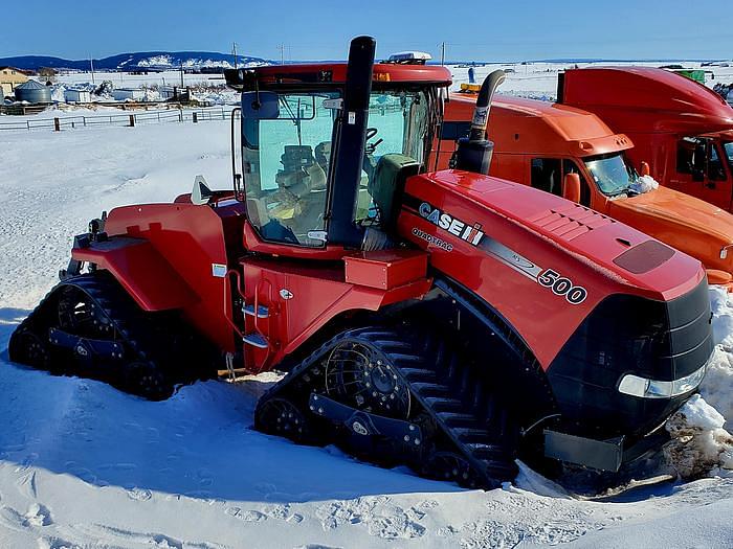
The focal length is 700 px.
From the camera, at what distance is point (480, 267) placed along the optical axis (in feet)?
13.3

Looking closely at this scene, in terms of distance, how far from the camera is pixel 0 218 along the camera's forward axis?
13.1 m

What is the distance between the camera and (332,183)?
4.30 meters

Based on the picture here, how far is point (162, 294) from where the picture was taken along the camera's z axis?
546 cm

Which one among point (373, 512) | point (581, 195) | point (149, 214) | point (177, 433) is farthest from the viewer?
point (581, 195)

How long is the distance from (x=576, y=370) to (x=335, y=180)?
1.78 metres

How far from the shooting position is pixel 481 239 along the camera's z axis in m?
4.06

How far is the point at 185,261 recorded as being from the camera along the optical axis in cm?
558

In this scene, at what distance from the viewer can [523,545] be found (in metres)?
3.24

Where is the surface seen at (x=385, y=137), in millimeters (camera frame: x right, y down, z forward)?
(128, -907, 4648)

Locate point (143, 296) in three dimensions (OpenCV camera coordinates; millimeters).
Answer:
(-1701, 168, 5375)

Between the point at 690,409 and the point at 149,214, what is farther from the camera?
the point at 149,214

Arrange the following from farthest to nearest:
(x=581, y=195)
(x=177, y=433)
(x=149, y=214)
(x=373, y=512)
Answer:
(x=581, y=195), (x=149, y=214), (x=177, y=433), (x=373, y=512)

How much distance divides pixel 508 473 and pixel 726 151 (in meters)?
8.58

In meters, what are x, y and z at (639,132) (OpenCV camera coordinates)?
(4.07, -2.13, 10.50)

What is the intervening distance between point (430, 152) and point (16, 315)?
5.28 metres

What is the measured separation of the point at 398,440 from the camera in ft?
13.6

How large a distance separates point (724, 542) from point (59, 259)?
30.8 ft

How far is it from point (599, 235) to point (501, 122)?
17.9 ft

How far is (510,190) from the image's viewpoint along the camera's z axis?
4.53 meters

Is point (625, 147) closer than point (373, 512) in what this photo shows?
No

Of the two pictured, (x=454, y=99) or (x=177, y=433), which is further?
(x=454, y=99)

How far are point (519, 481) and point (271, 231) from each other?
2.25 metres
